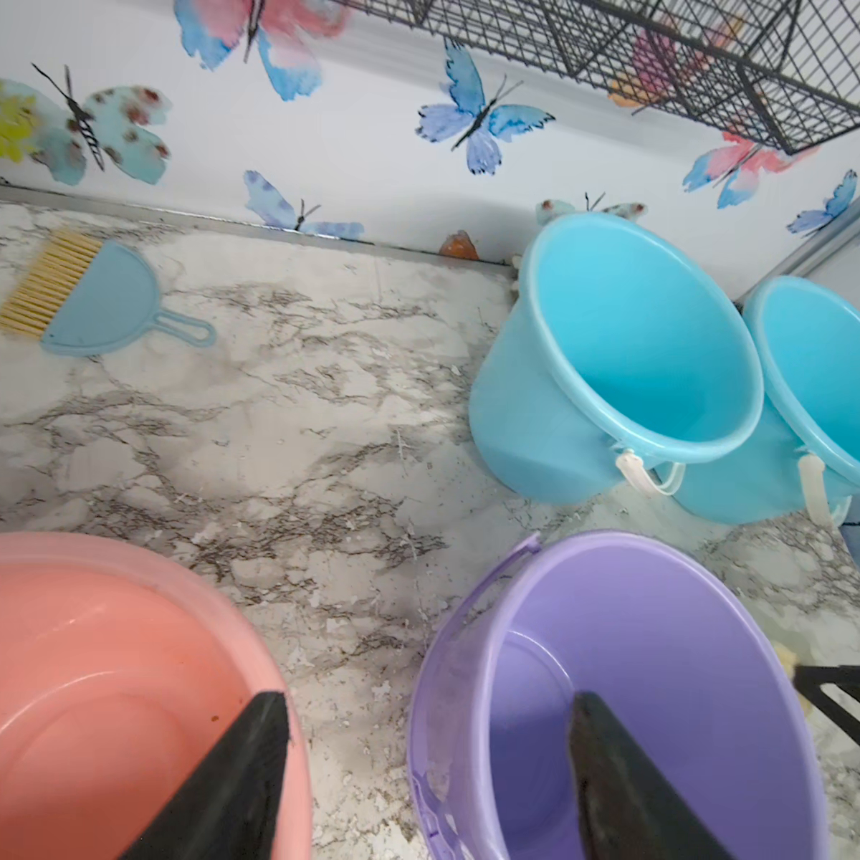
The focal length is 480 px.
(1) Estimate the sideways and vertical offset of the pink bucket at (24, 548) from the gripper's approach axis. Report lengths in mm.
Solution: 150 mm left; 28 mm down.
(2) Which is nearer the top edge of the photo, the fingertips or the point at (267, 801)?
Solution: The fingertips.
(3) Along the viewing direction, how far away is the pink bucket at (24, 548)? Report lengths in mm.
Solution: 181 mm.
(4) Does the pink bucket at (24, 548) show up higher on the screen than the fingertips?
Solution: Yes.
